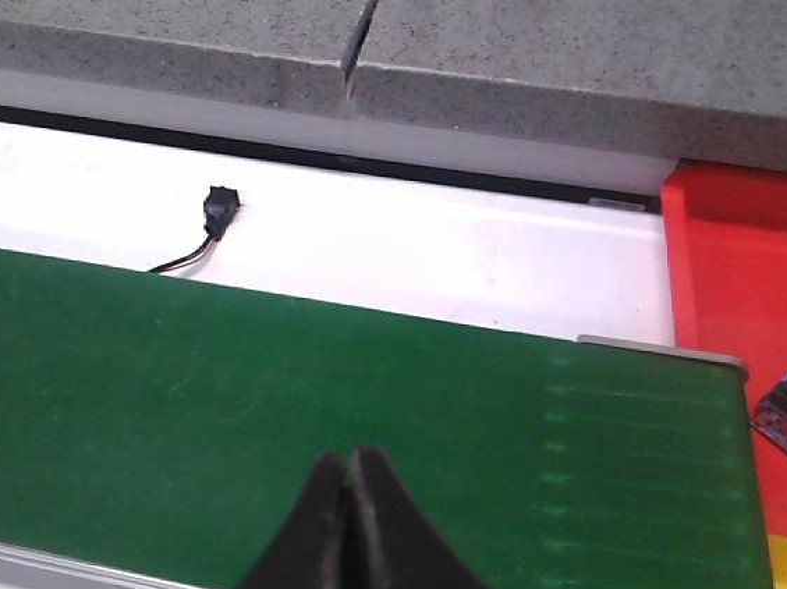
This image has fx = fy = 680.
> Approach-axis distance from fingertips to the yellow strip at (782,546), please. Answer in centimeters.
17 centimeters
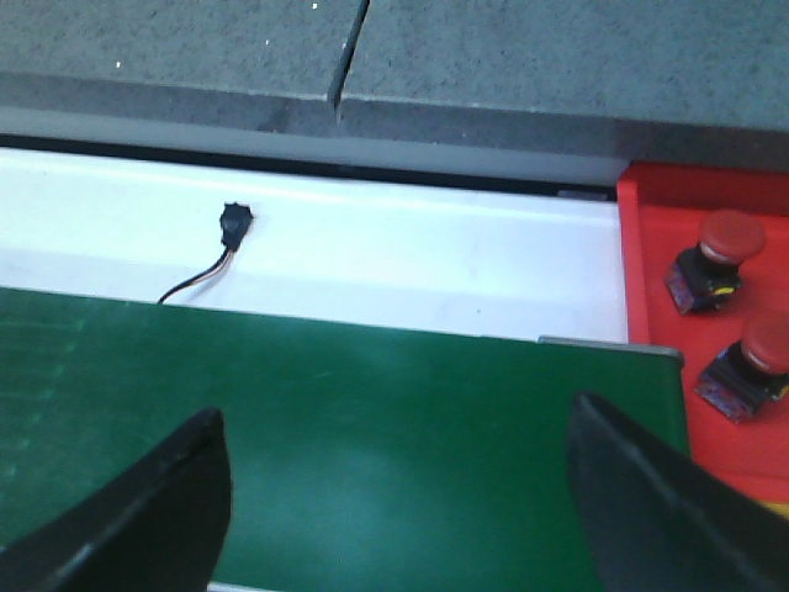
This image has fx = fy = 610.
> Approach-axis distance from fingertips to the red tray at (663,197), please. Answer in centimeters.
37 centimeters
